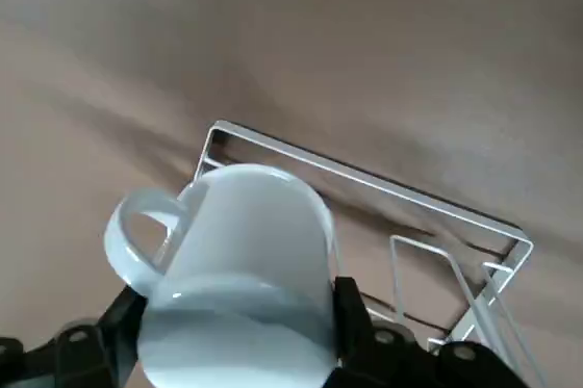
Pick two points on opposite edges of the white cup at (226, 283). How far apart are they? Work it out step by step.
Physical size ≈ 6.5 cm
Opposite edges: (129, 285), (330, 282)
Size in the image = √((330 − 129)² + (285 − 282)²) = 201 px
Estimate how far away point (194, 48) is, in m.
0.258
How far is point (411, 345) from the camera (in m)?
0.108
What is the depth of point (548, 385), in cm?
32.2
